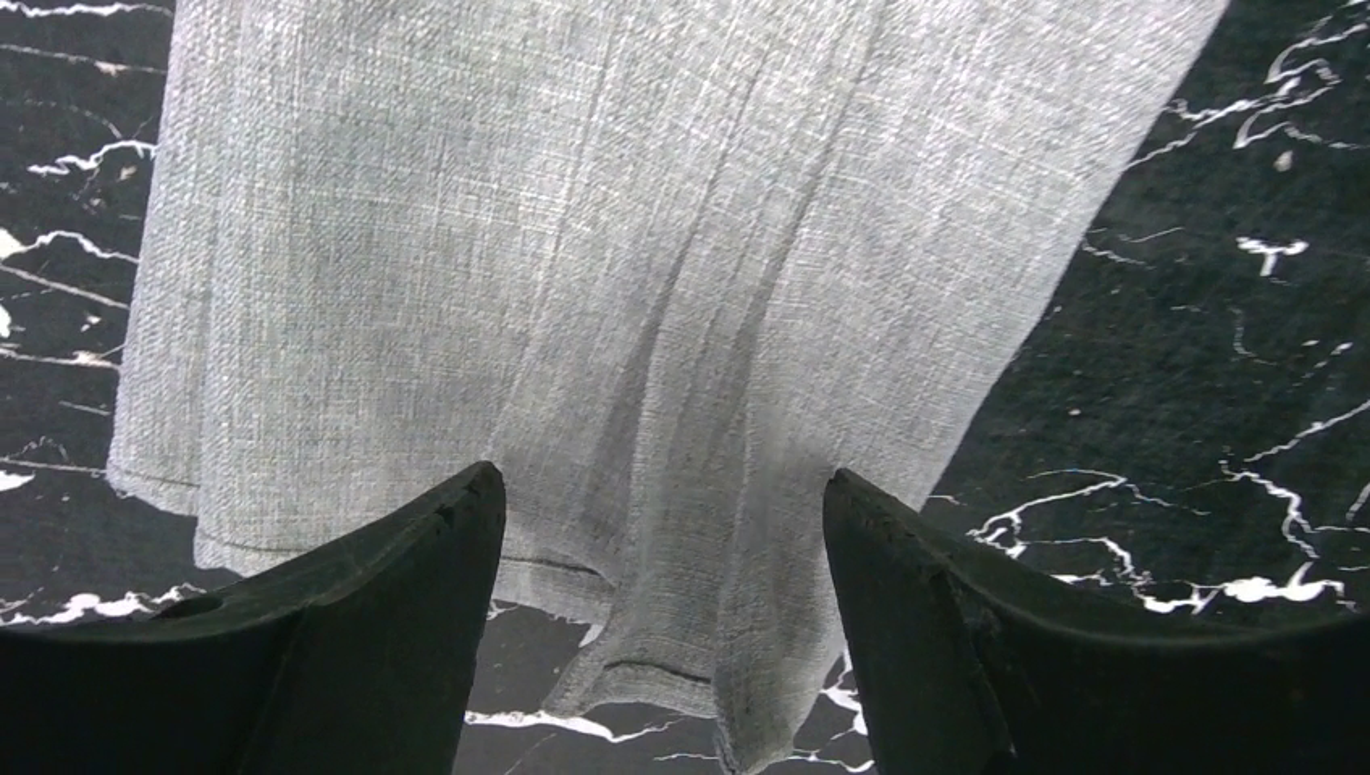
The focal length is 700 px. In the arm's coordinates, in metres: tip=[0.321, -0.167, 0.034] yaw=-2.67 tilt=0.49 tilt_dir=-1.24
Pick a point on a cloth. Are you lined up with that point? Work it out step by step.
Cloth: pixel (626, 246)
Spot straight below the gripper: (658, 453)
Error right in the image ~ -0.006 m
Error up in the image ~ 0.047 m
Image right, in the arm's axes = (cos(yaw), sin(yaw)) = (cos(-2.67), sin(-2.67)) = (-0.891, -0.454)
Image up, in the arm's axes = (-sin(yaw), cos(yaw)) = (0.454, -0.891)
Move = error right * image right + error up * image up = -0.006 * (-0.891, -0.454) + 0.047 * (0.454, -0.891) = (0.027, -0.039) m
New position = tip + move = (0.321, -0.167) + (0.027, -0.039) = (0.348, -0.206) m
Distance to move = sqrt(0.027**2 + (-0.039)**2) = 0.047 m
Lined up (within 0.02 m)? 0.047 >= 0.02, so no
